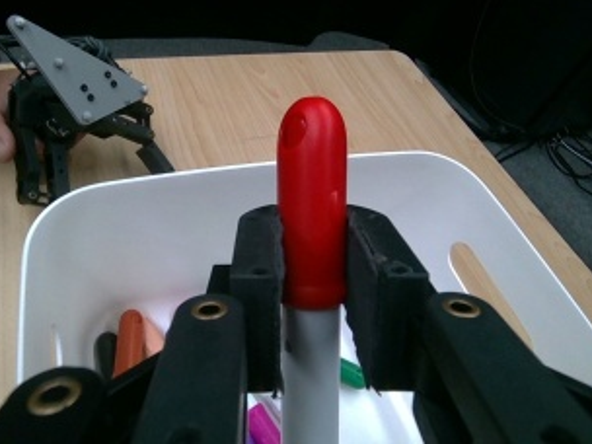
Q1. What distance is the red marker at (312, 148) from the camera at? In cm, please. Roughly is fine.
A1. 9

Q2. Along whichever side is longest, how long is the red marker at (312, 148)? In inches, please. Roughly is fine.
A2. 2

